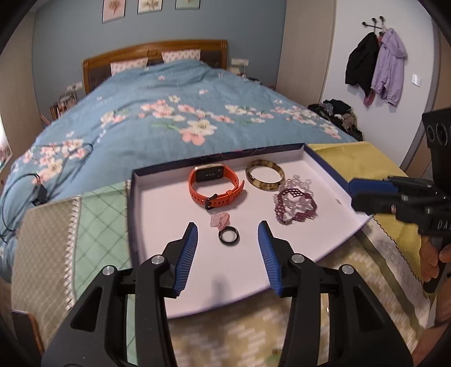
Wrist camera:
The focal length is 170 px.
comparing the orange smartwatch at (x=215, y=171) and the pink charm at (x=221, y=219), the one that's actually smaller is the pink charm.
Toward the pink charm at (x=221, y=219), the orange smartwatch at (x=215, y=171) needs a camera-frame move of 0.4 inches right, 2.3 inches down and 1.7 inches back.
